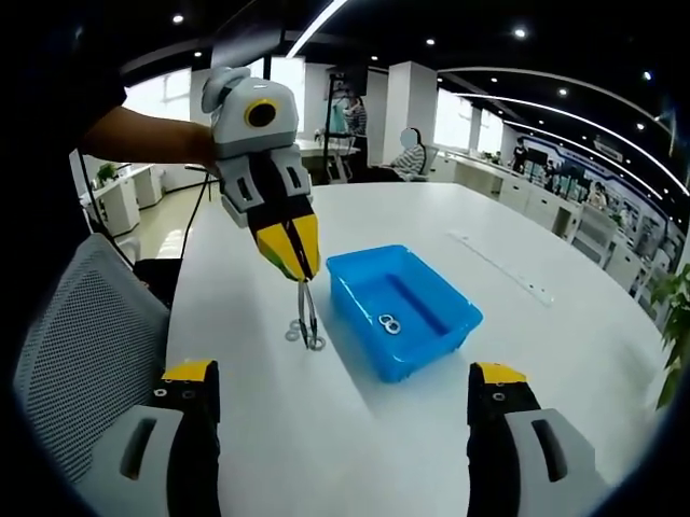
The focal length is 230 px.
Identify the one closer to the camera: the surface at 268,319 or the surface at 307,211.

the surface at 307,211

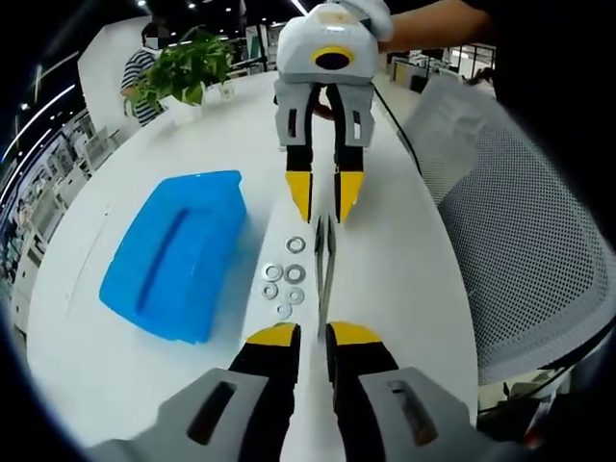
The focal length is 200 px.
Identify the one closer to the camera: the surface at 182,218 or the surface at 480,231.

the surface at 480,231

